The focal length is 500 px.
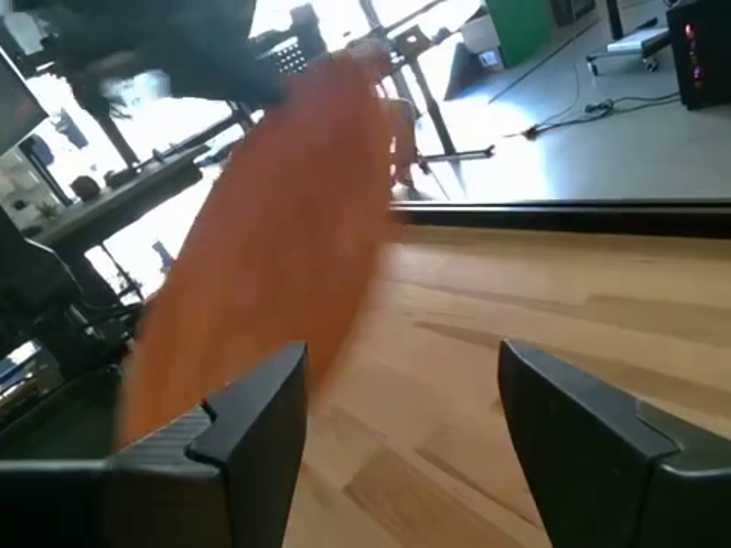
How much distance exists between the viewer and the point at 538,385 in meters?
0.086

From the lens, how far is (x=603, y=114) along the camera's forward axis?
3.040 metres

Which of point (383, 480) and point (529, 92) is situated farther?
point (529, 92)

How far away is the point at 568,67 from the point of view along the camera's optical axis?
13.679ft

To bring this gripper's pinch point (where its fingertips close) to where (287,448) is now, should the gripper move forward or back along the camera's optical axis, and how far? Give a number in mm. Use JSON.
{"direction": "back", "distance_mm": 22}

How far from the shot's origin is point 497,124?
3.729m

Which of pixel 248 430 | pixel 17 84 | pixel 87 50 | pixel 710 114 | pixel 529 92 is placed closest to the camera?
pixel 248 430

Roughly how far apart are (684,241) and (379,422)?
0.246 meters

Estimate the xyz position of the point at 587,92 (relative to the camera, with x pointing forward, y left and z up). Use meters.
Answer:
(3.486, -1.549, 1.273)

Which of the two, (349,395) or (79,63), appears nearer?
(79,63)

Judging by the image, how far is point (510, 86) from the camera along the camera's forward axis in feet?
14.359

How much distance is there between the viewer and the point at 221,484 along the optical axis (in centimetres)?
5.8

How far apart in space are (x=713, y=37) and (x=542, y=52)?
2.536m

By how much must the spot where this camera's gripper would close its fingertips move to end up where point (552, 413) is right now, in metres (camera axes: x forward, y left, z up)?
(-0.027, -0.021, -0.004)

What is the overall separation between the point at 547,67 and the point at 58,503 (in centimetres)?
505.4

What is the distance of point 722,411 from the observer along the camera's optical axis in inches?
9.25

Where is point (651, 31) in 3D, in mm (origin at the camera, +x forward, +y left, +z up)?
(3419, -1963, 1671)

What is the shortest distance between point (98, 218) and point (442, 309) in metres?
0.915

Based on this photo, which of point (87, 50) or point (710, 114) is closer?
point (87, 50)

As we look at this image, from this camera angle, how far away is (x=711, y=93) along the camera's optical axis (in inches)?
97.76

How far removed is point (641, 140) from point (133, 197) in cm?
244.4

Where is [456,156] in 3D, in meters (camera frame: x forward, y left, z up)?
(3.588, -0.650, 0.846)

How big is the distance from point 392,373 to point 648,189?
2.162 meters

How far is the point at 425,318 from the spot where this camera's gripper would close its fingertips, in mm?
303

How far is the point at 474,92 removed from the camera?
15.177ft

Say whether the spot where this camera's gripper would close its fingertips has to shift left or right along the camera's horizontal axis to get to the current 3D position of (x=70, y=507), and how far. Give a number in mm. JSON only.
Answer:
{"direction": "left", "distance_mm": 31}

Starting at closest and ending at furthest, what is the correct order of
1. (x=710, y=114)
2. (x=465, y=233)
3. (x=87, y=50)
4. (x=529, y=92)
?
(x=87, y=50), (x=465, y=233), (x=710, y=114), (x=529, y=92)
